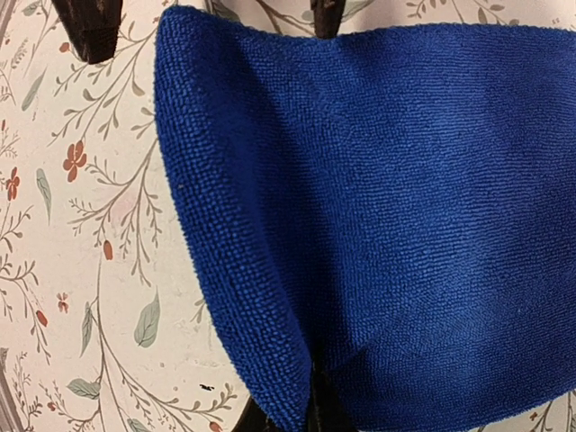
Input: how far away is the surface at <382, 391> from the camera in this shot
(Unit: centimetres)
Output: 8.4 cm, roughly.
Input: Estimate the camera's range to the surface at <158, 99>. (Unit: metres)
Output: 0.067 m or so.
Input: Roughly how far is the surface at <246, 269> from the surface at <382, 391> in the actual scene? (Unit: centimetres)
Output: Straight line: 6.3 cm.
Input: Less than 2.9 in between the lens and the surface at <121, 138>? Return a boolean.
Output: false
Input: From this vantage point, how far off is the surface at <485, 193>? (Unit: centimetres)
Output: 7.8 cm.
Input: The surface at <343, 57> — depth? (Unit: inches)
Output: Its depth is about 3.5 in.
